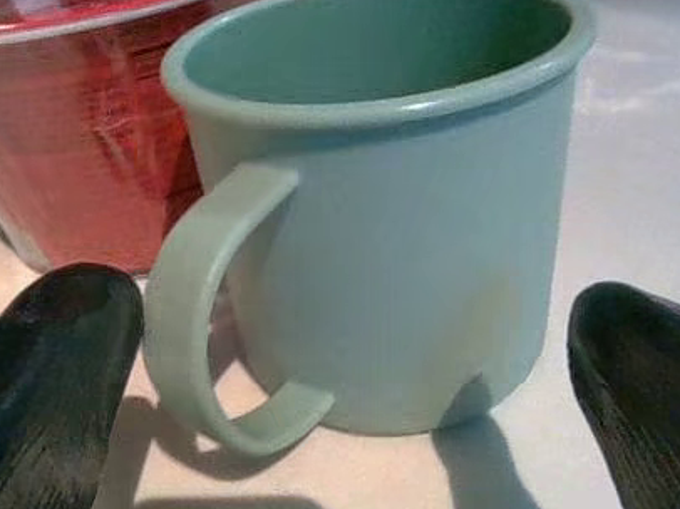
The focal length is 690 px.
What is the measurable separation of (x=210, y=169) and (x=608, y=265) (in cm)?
12.2

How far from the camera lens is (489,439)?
14.9 centimetres

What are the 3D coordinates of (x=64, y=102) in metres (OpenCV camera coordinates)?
(-0.071, -0.039, 0.171)

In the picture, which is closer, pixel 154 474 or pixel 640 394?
pixel 640 394

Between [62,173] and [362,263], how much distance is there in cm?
10.8

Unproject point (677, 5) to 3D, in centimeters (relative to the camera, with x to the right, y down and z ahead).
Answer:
(16.1, -11.9, 33.2)

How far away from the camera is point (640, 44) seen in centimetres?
32.0

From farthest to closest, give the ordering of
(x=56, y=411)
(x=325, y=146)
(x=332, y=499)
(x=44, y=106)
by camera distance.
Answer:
1. (x=44, y=106)
2. (x=332, y=499)
3. (x=325, y=146)
4. (x=56, y=411)

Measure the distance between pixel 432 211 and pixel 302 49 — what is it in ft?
0.254

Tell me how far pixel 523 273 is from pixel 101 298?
8.5cm

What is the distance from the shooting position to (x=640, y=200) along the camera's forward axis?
8.67 inches

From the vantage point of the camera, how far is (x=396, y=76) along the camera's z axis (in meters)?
0.178

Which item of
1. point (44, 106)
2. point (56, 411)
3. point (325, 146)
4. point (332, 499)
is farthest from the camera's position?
point (44, 106)

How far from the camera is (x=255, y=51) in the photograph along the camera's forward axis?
166 mm

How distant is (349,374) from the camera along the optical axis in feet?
0.451

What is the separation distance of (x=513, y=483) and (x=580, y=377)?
0.165 ft

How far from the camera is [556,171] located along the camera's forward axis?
0.133 m

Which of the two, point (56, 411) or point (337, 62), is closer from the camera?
point (56, 411)

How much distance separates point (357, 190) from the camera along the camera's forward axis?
111 mm

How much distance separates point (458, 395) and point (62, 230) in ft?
0.415

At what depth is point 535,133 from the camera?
4.68 inches

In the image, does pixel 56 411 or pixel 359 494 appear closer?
pixel 56 411

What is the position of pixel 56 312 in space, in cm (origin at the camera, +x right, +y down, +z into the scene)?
(-3.4, 0.7, 7.9)
